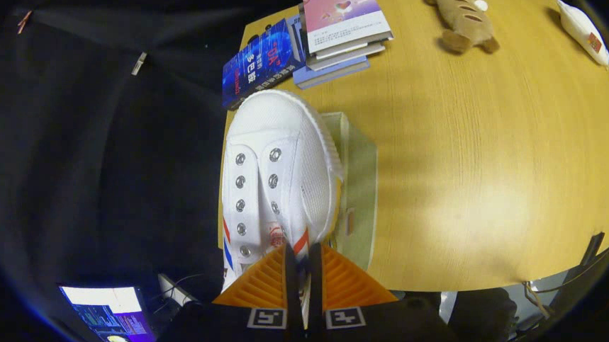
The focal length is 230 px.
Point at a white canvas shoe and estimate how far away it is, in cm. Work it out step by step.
Position in the image: (271, 166)
Opposite edges: (222, 182), (340, 182)
Span in pixels = 340 − 222 = 118 px
Physical span ≈ 8.1 cm
Distance from the camera = focal length × physical span ÷ span in pixels = 230 × 8.1 ÷ 118 = 15.8 cm
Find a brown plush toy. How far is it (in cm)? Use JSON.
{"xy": [462, 18], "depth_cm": 28.4}
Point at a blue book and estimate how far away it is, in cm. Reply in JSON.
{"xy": [261, 65], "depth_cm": 53.3}
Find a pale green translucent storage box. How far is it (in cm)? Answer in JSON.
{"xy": [359, 187], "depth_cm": 29.9}
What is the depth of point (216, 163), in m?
1.029
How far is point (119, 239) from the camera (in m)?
0.621
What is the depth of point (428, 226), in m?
0.344
